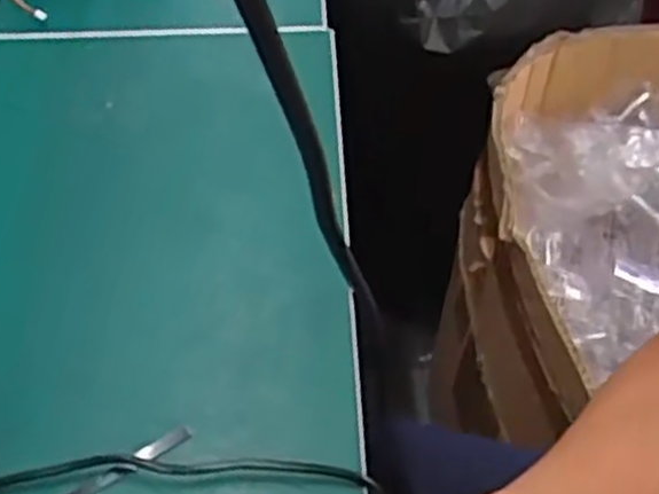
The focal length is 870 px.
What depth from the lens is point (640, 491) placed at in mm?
315

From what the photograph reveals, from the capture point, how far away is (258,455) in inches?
13.14

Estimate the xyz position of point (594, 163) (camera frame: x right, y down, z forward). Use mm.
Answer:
(216, -68, 694)

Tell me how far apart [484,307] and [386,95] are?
9.02 inches

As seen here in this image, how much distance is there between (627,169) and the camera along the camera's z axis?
680 mm

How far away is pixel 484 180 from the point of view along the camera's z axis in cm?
77.0

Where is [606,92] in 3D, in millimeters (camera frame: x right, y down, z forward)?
(269, -150, 819)

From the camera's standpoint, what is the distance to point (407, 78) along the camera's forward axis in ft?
2.68

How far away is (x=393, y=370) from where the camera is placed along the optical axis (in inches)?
46.15

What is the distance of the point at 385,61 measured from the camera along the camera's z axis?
0.79 m

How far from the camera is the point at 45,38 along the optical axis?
1.533ft

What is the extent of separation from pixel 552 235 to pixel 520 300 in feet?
0.26

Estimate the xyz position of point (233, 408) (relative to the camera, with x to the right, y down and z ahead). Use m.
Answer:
(-0.037, 0.062, 0.345)

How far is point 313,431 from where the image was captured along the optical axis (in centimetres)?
33.8
